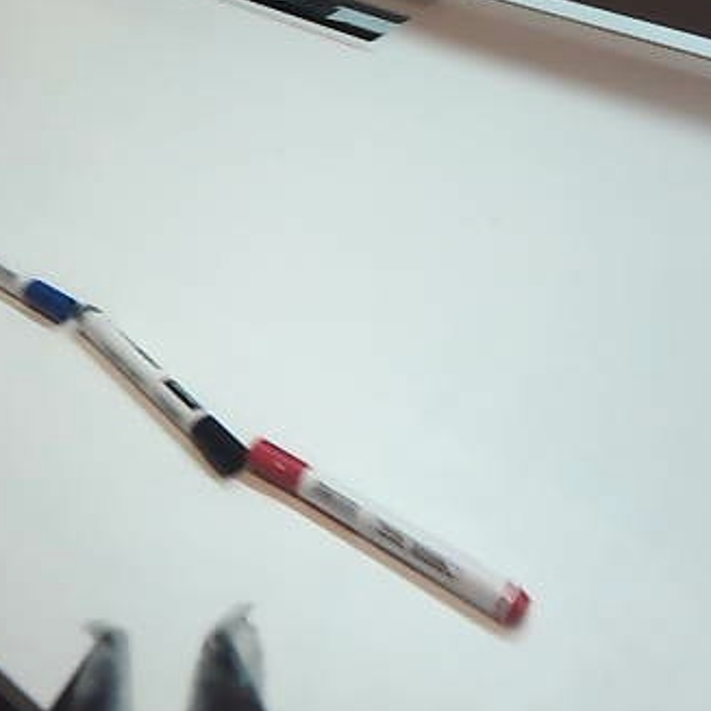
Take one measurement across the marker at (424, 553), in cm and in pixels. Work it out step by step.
Physical span ≈ 14.0 cm
Edge pixels: (250, 452), (524, 612)
Apparent span = sqrt((524 - 250)^2 + (612 - 452)^2) = 317 px
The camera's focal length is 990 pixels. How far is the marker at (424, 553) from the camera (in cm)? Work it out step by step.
Distance = focal length * physical span / apparent span = 990 * 14.0 / 317 = 43.7 cm
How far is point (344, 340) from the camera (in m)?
0.55
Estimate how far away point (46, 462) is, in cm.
48.7
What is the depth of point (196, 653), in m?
0.41
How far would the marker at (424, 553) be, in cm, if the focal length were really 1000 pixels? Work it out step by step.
Distance = focal length * physical span / apparent span = 1000 * 14.0 / 317 = 44.2 cm
